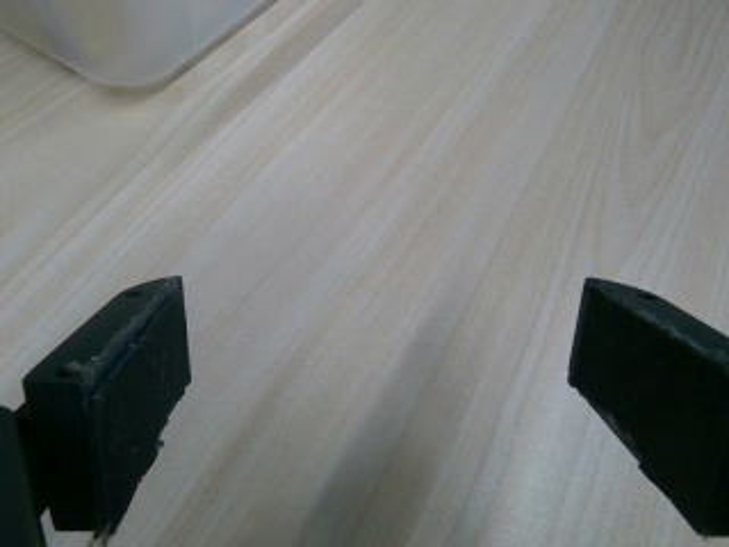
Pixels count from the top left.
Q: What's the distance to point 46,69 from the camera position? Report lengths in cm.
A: 17.5 cm.
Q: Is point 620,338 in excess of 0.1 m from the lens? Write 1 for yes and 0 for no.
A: 0
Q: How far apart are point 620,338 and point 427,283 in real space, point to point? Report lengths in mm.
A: 75 mm.
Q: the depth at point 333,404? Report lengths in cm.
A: 13.4 cm.
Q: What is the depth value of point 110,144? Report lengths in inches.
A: 6.4 in.
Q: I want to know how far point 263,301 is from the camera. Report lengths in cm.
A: 14.5 cm.
